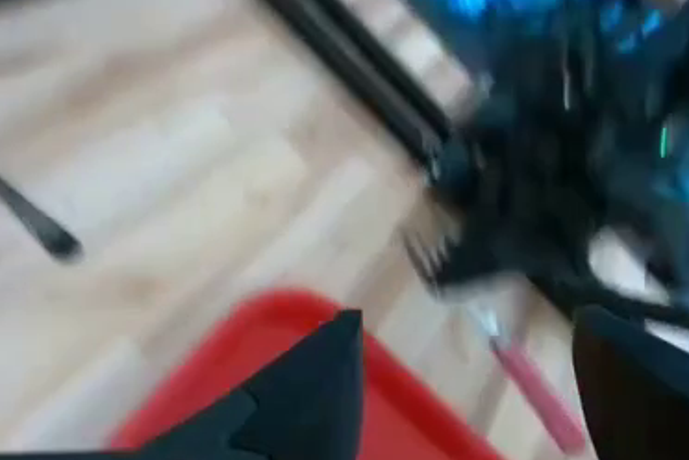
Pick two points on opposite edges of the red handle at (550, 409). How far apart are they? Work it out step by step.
True size ≈ 12.1 cm
Edges: (507, 347), (580, 451)
Size in the image = √((580 − 507)² + (451 − 347)²) = 127 px
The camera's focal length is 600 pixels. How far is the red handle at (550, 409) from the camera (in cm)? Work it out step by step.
Distance = focal length × true size ÷ size in the image = 600 × 12.1 ÷ 127 = 57.2 cm
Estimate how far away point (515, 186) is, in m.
0.32
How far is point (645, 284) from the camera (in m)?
0.78
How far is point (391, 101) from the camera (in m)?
0.61
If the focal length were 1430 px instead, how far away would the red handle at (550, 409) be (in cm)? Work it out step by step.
Distance = focal length × true size ÷ size in the image = 1430 × 12.1 ÷ 127 = 136.2 cm
